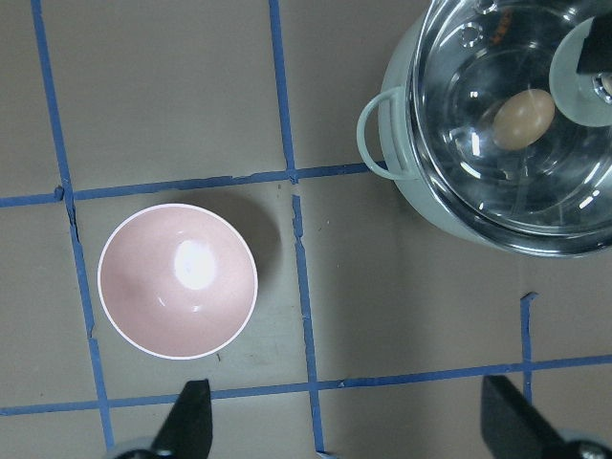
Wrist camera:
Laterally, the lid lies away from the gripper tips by 0.178 m to the right.
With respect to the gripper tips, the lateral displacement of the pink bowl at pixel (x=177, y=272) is 0.154 m to the left.
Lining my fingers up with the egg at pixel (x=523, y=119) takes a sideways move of 0.172 m to the right.
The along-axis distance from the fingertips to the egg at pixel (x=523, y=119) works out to 0.241 m.
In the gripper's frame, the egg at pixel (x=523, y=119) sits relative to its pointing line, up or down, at 0.128 m up.
